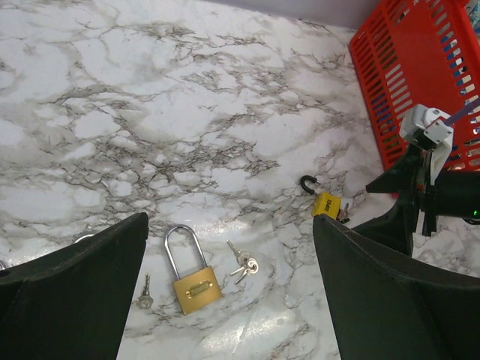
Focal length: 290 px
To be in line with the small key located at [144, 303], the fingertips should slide 11.8 cm to the left.
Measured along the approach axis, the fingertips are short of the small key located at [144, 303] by 4.0 cm.
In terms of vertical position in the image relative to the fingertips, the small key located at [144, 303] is further down.
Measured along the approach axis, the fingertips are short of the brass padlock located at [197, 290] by 5.8 cm.
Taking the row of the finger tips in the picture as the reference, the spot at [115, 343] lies below it.
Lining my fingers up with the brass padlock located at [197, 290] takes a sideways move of 5.2 cm to the left.
